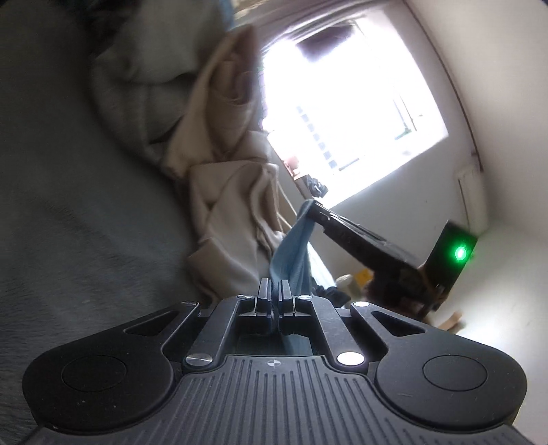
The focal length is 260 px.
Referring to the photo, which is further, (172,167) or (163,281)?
(172,167)

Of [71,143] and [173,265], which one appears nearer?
[71,143]

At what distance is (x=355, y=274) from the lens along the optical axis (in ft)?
7.70

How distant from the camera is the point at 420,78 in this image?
1.88m

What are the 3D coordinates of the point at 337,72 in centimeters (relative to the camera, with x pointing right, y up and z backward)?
(63.6, 156.8, -223.5)

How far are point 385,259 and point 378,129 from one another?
9.021ft

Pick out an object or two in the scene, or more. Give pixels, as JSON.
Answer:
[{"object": "blue cloth", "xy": [291, 249]}]

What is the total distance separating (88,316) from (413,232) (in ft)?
8.76

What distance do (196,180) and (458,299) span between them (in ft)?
8.23

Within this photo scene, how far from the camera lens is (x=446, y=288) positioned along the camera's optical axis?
0.17 meters

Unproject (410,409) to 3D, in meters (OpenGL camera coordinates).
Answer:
(0.030, -0.041, -0.041)

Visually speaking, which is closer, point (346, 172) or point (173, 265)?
point (173, 265)

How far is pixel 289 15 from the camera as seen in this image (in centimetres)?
151.8

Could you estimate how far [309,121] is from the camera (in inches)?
101.36

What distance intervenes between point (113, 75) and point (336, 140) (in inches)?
106.87

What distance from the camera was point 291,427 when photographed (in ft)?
0.14

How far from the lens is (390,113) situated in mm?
2401

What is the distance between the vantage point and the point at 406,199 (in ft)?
7.28
